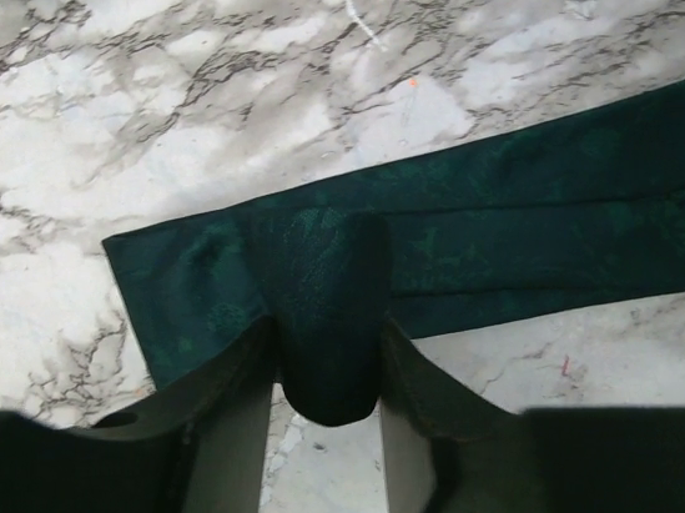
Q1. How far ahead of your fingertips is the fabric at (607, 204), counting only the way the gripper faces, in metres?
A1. 0.048 m

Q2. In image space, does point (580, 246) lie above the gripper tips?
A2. yes

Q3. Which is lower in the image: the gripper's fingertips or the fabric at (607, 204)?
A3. the gripper's fingertips

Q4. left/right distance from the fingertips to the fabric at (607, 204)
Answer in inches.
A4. right 3.9 in

